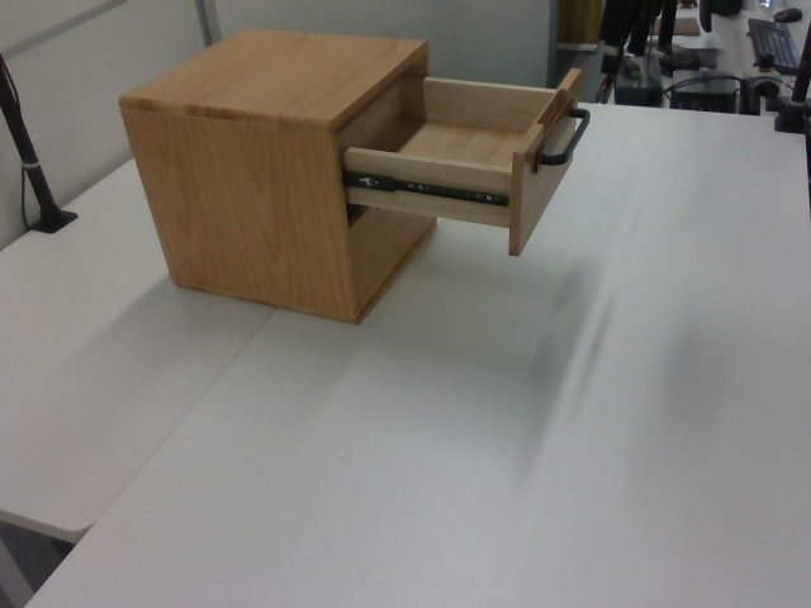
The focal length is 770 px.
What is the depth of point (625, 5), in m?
0.881
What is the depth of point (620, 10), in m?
0.886
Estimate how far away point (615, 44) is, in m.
0.915
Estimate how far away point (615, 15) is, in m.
0.892
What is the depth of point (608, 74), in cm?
95.3
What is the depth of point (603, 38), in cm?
91.0
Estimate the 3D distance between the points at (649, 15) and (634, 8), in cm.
6.9
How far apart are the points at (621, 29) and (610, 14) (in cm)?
2.2
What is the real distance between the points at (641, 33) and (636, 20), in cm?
8.8
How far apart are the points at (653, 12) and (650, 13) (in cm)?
0.5
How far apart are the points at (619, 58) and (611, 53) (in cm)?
1.2
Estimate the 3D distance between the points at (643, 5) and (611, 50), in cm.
6.0
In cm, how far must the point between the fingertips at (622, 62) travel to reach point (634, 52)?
4.4
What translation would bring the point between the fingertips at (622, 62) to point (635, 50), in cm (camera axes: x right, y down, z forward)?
2.4, -2.5, 2.7
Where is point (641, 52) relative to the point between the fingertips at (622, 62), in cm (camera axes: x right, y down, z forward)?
3.1, -2.1, 2.4
